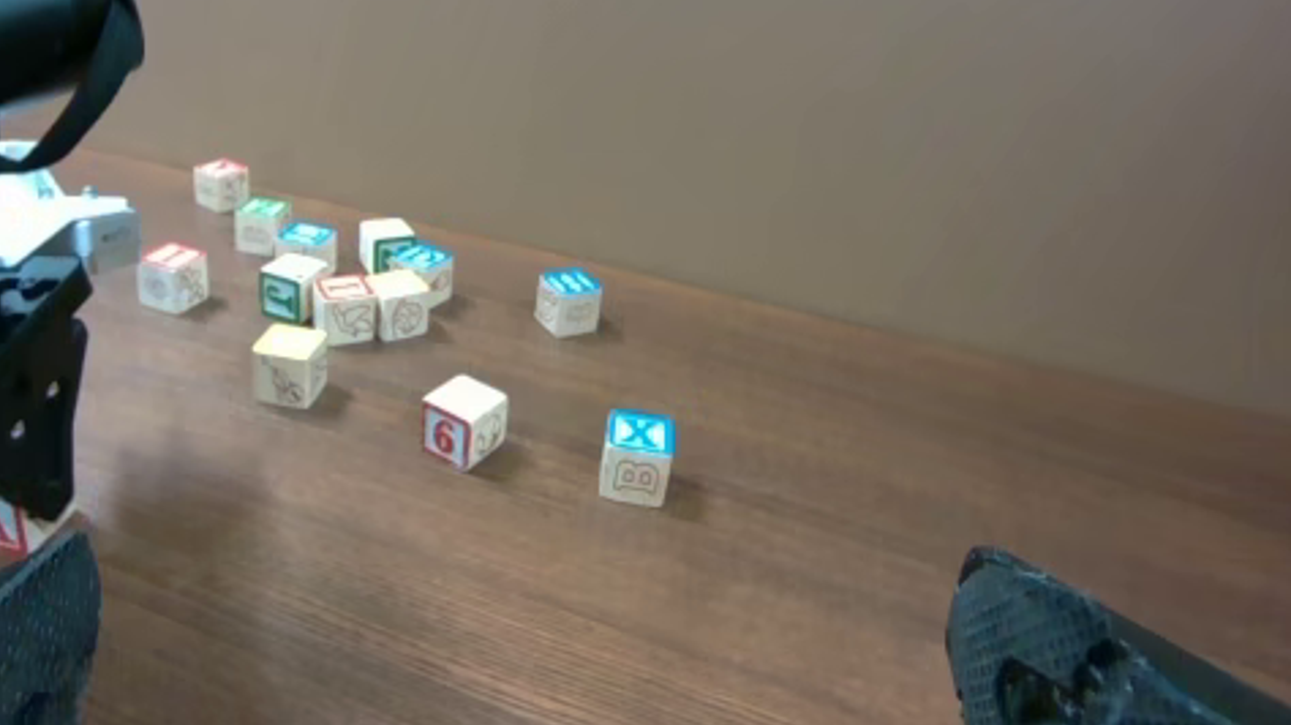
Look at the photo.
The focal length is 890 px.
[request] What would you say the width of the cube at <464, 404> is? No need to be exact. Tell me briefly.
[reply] 0.04 meters
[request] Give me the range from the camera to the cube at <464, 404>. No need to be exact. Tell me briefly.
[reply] That's 0.41 meters.
